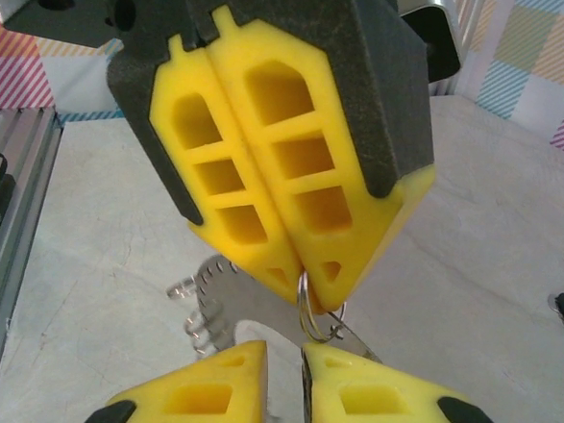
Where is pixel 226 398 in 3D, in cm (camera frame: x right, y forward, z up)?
(-1.0, 6.9, -3.5)

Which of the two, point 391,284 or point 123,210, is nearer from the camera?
point 391,284

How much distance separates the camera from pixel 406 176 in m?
0.064

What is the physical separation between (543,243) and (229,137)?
42.5cm

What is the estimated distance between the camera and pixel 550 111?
597 mm

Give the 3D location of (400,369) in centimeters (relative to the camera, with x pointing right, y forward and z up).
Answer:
(8.3, 26.1, -11.1)

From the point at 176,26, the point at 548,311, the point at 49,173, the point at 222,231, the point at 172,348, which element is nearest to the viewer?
the point at 176,26

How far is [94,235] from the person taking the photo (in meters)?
0.355

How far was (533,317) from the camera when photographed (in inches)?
12.04

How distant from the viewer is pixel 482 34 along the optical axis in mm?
700

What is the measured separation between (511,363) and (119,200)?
1.263 ft

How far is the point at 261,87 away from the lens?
63 millimetres

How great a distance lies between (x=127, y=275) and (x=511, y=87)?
2.244 feet

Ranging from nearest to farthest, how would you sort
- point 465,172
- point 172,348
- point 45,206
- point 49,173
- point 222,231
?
1. point 222,231
2. point 172,348
3. point 45,206
4. point 49,173
5. point 465,172

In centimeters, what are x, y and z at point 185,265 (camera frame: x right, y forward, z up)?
(-8.4, 33.0, -4.8)

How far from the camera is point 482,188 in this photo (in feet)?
1.530

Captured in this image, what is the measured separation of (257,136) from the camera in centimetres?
6.6

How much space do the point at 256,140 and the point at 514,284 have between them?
1.157ft

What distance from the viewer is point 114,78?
0.236 ft

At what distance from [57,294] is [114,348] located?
0.250 feet

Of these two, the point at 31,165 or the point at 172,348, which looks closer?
the point at 172,348

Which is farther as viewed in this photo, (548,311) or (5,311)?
(548,311)

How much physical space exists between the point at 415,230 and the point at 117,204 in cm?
31.2
